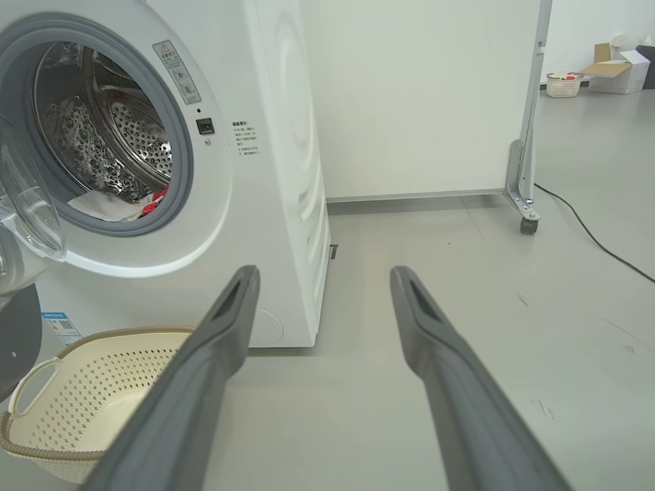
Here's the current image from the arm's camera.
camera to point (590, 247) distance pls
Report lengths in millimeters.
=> 748 mm.
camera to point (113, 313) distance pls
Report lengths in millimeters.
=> 611 mm.
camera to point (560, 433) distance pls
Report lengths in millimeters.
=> 425 mm.
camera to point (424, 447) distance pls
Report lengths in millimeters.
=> 455 mm.
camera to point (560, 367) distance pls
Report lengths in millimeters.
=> 510 mm.
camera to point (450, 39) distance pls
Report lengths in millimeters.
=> 815 mm.
